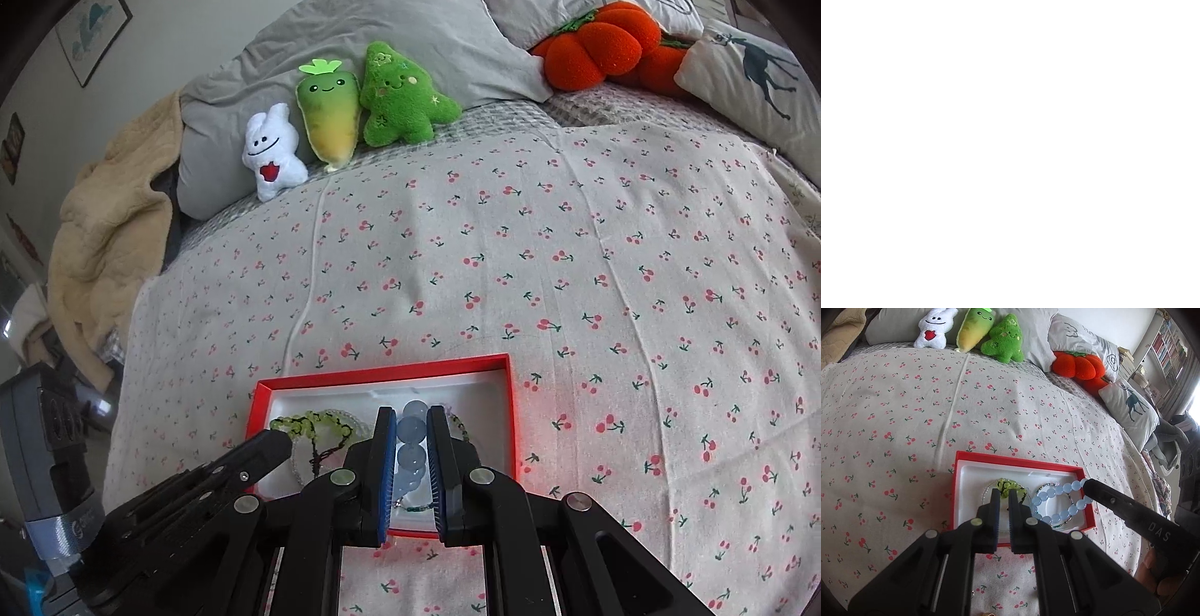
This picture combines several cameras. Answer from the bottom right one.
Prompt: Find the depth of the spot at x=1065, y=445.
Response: about 12.1 in

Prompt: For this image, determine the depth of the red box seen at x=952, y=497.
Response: about 4.7 in

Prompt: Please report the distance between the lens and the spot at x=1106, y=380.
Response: about 25.7 in

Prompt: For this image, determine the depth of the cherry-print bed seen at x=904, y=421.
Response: about 7.2 in

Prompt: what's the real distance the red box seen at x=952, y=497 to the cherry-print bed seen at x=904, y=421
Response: about 6.1 in

